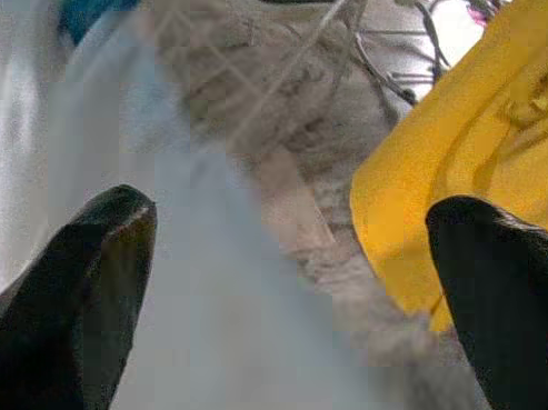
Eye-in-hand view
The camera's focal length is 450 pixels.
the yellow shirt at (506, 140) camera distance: 27.4 inches
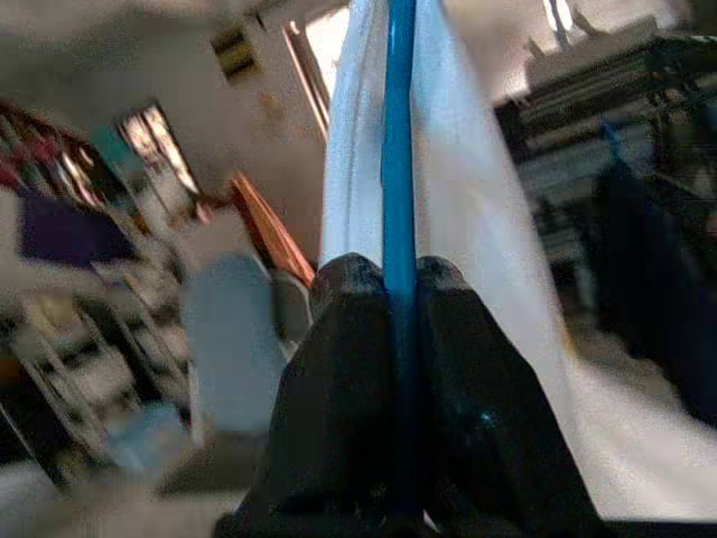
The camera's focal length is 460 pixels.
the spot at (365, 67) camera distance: 5.1 inches
